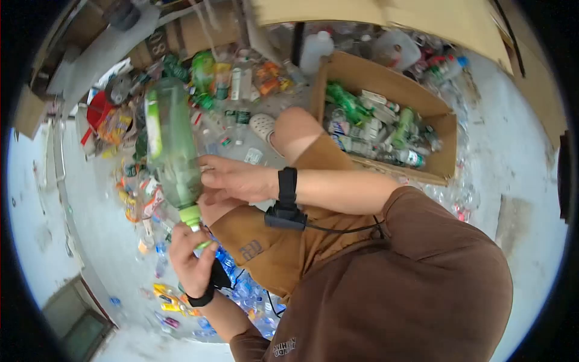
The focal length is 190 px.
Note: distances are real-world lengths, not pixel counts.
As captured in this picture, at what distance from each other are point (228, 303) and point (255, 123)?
674mm

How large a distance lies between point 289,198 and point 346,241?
182mm

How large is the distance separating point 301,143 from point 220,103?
0.508 m

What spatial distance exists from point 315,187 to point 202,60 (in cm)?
70.4

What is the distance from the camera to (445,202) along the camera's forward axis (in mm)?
902

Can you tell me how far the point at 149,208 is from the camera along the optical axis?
74.0 centimetres

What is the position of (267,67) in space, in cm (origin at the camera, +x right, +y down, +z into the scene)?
(-10.0, -47.3, 69.6)

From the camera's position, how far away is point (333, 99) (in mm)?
673

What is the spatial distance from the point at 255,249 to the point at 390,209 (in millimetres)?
285

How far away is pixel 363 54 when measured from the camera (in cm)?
65.5

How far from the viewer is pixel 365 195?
28.4cm

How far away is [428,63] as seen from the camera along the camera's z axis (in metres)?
0.718

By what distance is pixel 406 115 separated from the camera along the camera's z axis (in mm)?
712

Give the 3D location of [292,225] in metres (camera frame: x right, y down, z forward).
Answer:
(0.002, 0.080, 0.296)

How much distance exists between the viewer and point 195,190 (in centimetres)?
25.6

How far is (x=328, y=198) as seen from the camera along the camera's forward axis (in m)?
0.289

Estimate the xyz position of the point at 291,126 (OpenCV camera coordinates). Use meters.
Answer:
(0.002, -0.107, 0.384)

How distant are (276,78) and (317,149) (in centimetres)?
52.6
